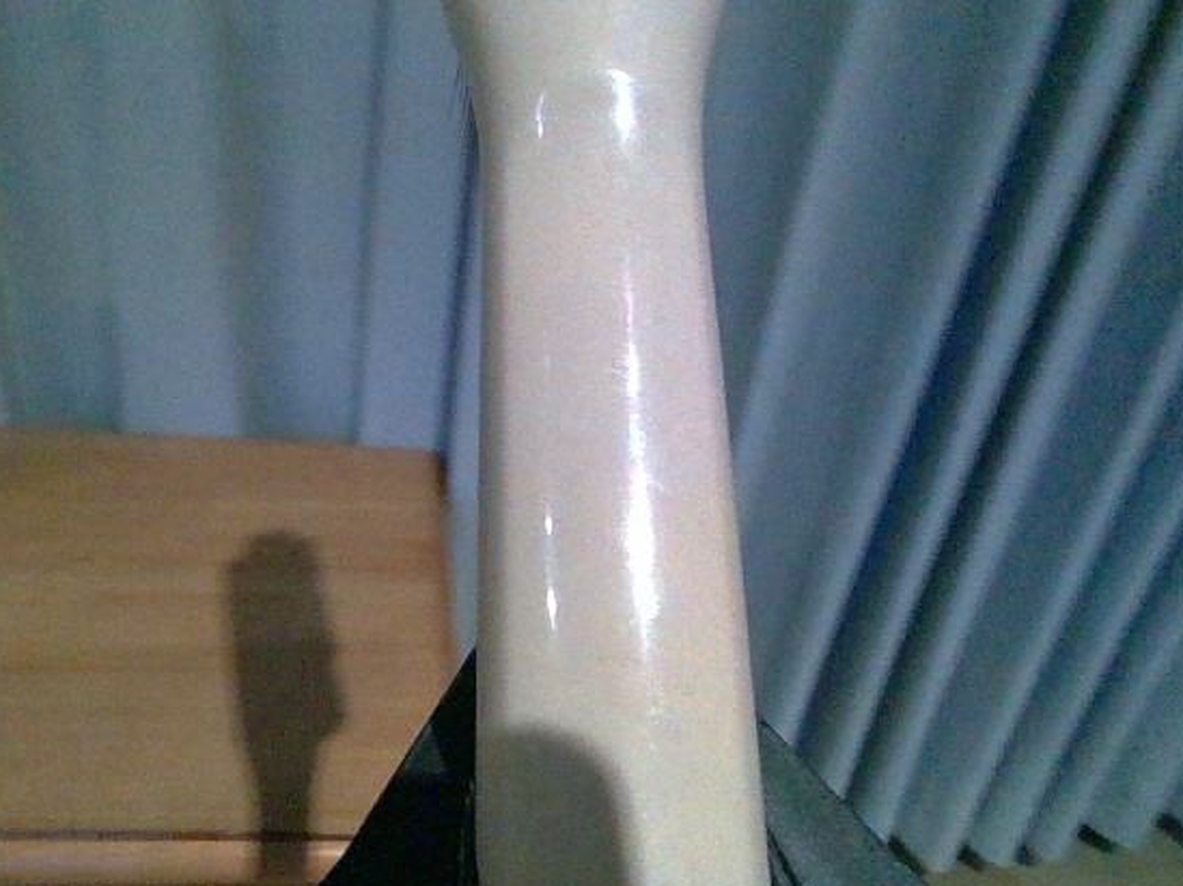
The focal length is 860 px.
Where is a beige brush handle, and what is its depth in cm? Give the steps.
Pixel: (606, 445)
Endpoints: (480, 471), (728, 460)
Size in the image = √((728 - 480)² + (471 - 460)²) = 248 px
Physical size ≈ 2.3 cm
Distance = focal length × physical size / size in the image = 860 × 2.3 / 248 = 8.0 cm
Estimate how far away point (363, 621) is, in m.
0.517
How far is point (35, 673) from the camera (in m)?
0.447
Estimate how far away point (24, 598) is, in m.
0.499
